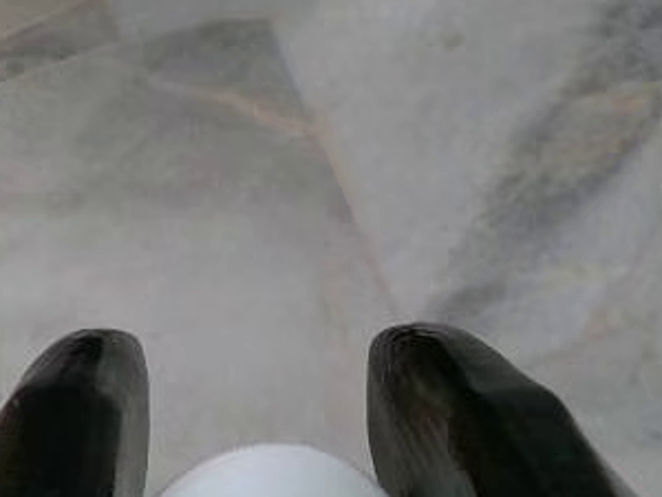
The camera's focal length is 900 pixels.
Report the depth value at the spot at (566, 62). Around 781 millimeters
Tell me the distance from the camera to the spot at (223, 469). Around 86 millimeters
What distance is there between the spot at (223, 469) and the spot at (612, 334)? Around 673 millimeters
What's the camera depth reading for the spot at (482, 464)? Around 70 millimeters
What distance is the spot at (612, 334) from the camera at? Around 720 millimeters
Quick one: depth of the spot at (477, 425)? Around 74 millimeters
